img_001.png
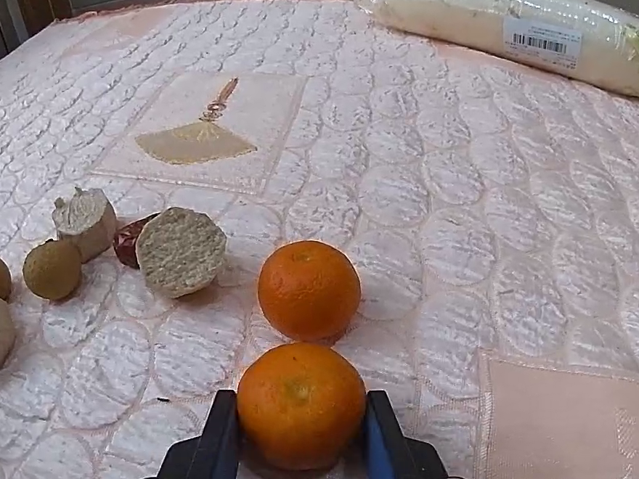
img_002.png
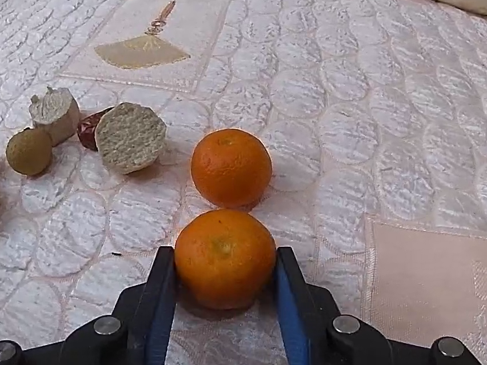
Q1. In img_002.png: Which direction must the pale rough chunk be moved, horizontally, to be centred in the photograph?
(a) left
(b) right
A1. b

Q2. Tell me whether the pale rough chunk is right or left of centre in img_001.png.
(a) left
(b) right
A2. a

